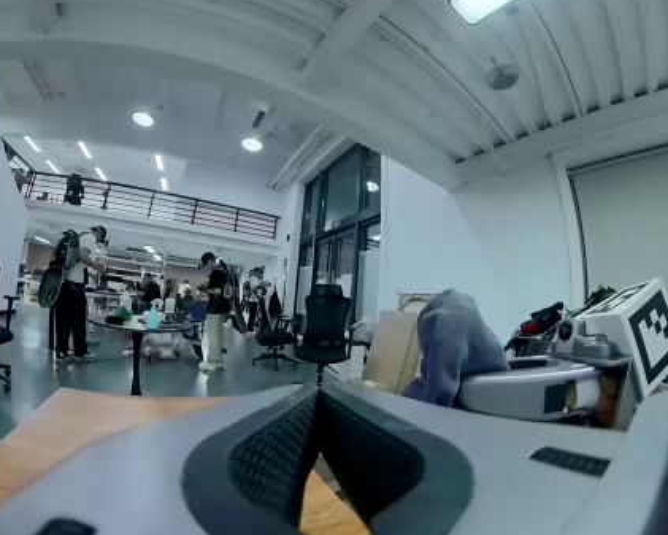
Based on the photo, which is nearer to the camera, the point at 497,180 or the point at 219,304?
the point at 497,180

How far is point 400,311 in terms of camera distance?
9.910ft

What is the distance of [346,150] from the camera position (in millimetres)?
5401

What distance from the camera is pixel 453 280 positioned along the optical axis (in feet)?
8.56

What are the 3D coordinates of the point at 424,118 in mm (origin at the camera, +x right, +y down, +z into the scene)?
(837, -1356, 1930)

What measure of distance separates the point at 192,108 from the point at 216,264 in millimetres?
4639

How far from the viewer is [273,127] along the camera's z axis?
5.43 meters

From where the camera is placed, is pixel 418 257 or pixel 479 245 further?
pixel 418 257

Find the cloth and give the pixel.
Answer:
[456,346]

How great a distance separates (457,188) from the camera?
266.2 cm

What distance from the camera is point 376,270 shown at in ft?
14.08

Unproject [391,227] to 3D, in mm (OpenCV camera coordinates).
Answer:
(875, -606, 3606)

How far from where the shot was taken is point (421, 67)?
1404 mm

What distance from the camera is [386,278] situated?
350.8cm

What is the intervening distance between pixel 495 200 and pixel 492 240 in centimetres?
43.2

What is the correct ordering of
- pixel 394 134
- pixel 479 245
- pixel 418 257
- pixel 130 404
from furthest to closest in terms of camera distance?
1. pixel 418 257
2. pixel 479 245
3. pixel 394 134
4. pixel 130 404

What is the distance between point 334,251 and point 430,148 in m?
3.37

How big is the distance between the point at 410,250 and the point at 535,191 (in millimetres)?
1678
